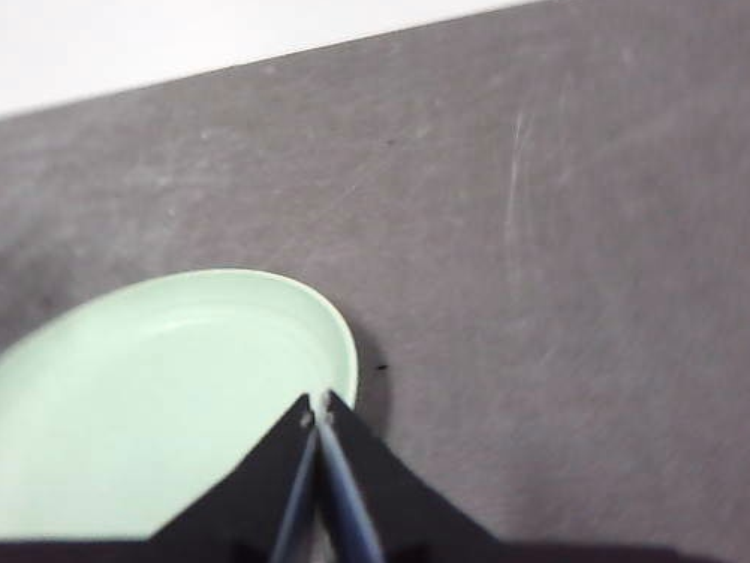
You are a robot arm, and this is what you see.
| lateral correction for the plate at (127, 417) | Left. |
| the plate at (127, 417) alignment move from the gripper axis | Left: 9.1 cm, down: 10.6 cm. |
